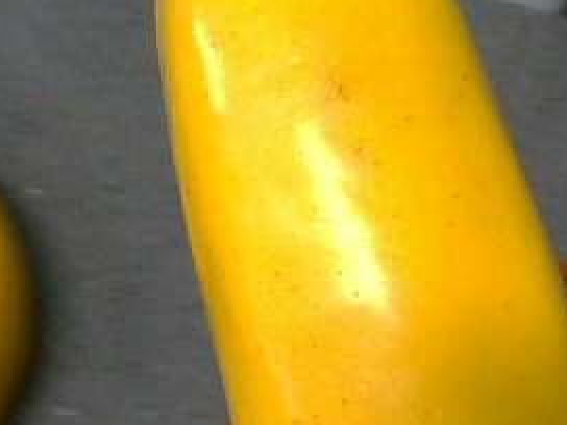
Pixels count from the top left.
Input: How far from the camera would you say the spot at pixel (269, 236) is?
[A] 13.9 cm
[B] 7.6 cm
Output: B
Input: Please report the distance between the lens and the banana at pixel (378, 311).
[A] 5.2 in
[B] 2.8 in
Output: B
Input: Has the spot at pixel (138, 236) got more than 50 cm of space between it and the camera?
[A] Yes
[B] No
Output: B
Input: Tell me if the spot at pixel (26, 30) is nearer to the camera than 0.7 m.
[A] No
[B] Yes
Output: B
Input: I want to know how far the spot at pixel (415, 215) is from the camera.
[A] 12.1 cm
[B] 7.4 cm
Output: B
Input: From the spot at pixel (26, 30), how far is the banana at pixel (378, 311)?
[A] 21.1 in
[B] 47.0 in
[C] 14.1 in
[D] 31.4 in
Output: C
